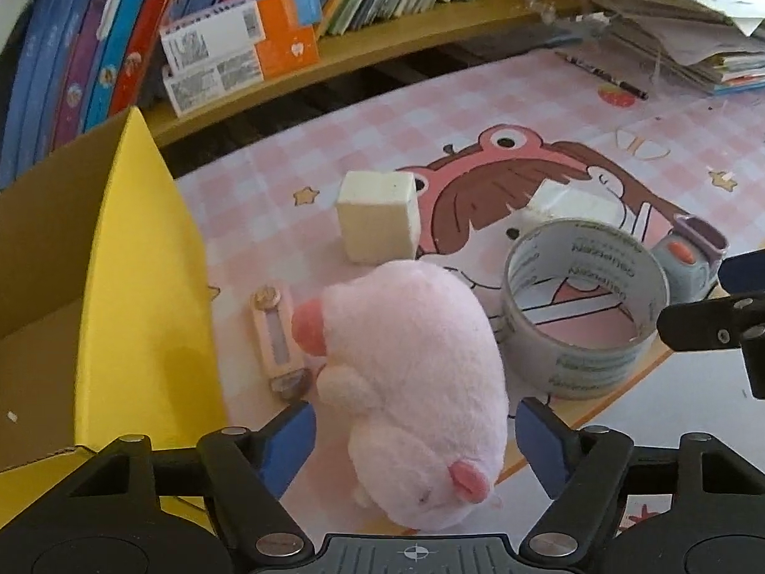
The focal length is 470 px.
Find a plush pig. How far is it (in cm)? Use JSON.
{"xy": [417, 402], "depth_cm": 16.0}
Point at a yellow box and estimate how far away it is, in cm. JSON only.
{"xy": [124, 302], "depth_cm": 15.1}
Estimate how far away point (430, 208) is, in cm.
30.8
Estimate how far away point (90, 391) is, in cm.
10.7
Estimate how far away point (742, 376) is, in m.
0.21
